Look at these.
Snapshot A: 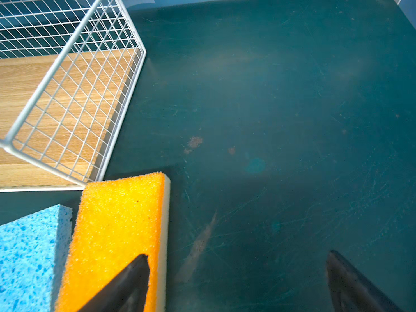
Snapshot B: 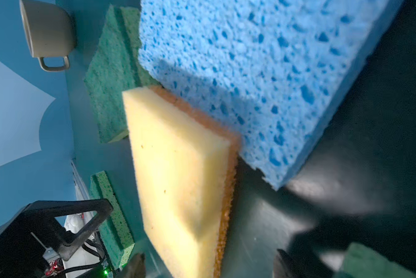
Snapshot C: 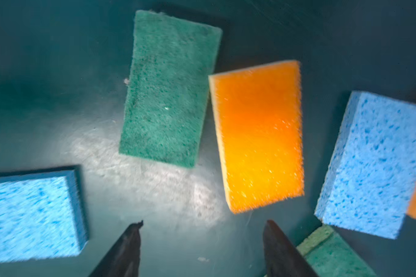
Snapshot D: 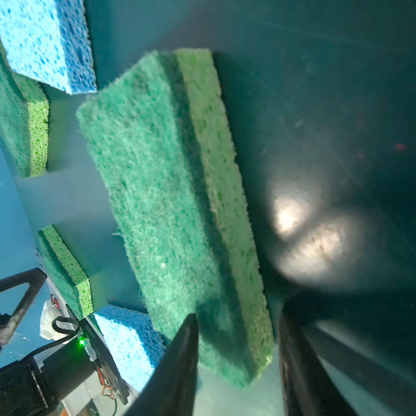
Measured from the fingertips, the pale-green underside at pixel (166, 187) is 6 cm away.
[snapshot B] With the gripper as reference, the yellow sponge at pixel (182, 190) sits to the left.
